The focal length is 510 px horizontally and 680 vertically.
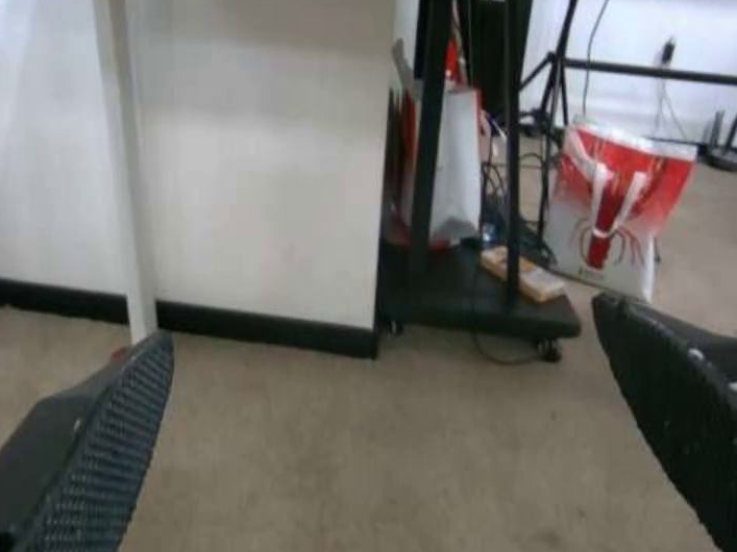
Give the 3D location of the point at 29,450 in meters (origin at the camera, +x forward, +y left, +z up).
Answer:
(0.076, 0.053, -0.021)

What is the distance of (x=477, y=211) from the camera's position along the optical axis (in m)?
1.157

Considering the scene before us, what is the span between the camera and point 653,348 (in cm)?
10.0

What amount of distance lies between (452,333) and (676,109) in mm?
2447

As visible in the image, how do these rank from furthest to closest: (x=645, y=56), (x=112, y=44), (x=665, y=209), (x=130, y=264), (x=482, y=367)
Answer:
1. (x=645, y=56)
2. (x=665, y=209)
3. (x=482, y=367)
4. (x=130, y=264)
5. (x=112, y=44)

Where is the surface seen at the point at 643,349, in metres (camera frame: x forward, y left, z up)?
(0.103, -0.055, -0.011)

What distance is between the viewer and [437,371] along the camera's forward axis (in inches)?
39.05

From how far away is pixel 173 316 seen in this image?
0.982 meters

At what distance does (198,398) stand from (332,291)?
0.924ft

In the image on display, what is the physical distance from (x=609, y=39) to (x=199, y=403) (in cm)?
272.5

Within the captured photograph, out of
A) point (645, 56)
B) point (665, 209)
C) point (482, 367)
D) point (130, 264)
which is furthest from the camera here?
point (645, 56)

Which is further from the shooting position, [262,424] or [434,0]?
[434,0]

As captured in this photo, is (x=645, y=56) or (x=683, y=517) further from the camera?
(x=645, y=56)

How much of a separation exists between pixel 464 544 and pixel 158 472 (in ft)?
1.433

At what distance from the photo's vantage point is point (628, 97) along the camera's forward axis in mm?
2862

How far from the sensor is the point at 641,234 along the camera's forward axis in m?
1.283

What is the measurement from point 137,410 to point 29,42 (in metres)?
0.975

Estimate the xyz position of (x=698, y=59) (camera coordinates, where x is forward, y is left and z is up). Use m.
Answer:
(2.793, -1.754, 0.858)

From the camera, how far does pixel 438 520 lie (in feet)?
2.322

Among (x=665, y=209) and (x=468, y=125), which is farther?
(x=665, y=209)

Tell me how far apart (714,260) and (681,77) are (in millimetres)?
1341

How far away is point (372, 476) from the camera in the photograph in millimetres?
757

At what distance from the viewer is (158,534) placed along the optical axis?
0.637 m
